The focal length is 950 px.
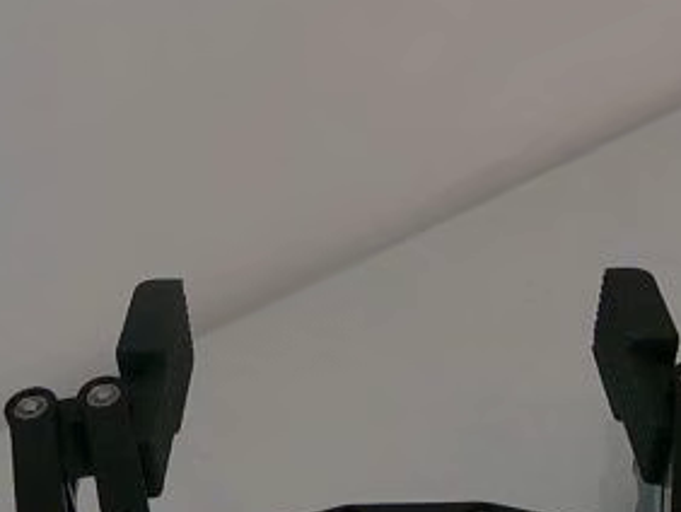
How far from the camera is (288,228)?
42.0 centimetres

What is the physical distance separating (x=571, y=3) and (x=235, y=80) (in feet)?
0.544

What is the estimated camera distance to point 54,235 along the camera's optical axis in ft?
1.221

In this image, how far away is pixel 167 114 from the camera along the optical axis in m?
0.369

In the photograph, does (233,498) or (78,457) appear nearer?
(78,457)

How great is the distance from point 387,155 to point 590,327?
0.117 meters

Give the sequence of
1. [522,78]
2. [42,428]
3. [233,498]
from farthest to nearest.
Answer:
[522,78], [233,498], [42,428]

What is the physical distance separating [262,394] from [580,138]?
21.0 cm

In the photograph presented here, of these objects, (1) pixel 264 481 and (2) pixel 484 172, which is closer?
(1) pixel 264 481

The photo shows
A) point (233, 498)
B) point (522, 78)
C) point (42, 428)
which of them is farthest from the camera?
point (522, 78)

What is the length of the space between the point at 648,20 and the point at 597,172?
7.9 cm

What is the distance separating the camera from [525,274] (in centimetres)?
41.3

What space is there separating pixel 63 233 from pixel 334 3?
140mm

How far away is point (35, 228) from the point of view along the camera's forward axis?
0.367m

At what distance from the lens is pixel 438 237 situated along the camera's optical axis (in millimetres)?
447

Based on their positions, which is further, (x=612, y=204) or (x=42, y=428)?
(x=612, y=204)

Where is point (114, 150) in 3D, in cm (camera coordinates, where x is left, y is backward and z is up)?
(8.7, -36.7, 4.1)

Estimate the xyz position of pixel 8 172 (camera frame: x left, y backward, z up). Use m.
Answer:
(0.122, -0.352, 0.031)

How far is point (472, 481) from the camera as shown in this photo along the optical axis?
329mm

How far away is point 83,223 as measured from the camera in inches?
14.77

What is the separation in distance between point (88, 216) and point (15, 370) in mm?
73

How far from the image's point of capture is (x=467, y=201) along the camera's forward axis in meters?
0.458

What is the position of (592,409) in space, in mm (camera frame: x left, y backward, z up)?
(-91, -343, -55)
